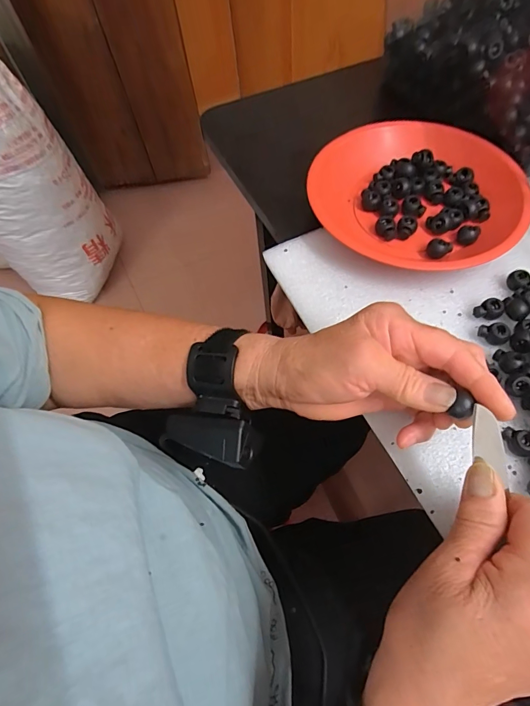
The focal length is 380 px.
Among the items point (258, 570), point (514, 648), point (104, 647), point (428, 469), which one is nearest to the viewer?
point (514, 648)

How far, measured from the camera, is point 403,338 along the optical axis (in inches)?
8.89

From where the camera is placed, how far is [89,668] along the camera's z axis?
168 mm

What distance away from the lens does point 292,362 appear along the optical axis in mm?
245

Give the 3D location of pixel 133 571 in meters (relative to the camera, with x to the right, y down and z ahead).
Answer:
(-0.071, 0.121, 0.205)

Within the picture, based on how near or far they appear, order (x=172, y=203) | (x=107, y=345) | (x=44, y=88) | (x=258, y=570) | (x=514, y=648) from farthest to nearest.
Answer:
(x=172, y=203) → (x=44, y=88) → (x=258, y=570) → (x=107, y=345) → (x=514, y=648)

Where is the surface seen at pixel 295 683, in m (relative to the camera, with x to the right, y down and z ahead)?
(0.027, 0.294, 0.311)

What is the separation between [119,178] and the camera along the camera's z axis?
1448 millimetres

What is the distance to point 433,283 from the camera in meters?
0.33

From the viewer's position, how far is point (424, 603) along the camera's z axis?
0.17 meters

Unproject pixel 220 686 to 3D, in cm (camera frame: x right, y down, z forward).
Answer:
(-2.8, 21.1, 22.4)

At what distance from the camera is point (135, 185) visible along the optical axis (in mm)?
1529

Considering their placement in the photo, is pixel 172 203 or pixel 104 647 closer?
pixel 104 647

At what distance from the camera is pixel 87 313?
0.31m

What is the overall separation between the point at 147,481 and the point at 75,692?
0.424 feet

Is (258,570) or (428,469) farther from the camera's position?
(258,570)

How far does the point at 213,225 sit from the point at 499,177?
4.524 ft

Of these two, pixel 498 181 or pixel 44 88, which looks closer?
pixel 498 181

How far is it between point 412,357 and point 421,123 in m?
0.29

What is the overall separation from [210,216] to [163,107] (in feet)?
1.36

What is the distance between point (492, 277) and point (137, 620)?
361 millimetres

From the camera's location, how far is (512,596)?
0.490 feet

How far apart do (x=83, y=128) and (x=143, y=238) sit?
1.388ft
